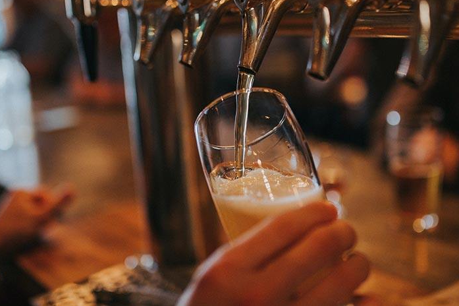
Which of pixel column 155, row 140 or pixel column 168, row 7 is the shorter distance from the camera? Pixel column 168, row 7.
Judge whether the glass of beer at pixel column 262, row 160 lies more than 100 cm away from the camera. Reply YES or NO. NO.
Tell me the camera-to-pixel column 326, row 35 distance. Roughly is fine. 47 cm.
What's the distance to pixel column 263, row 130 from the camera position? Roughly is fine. 56 cm.
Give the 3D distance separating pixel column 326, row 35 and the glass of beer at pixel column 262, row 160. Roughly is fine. 13 cm.
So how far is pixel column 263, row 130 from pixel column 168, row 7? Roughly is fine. 12 cm.
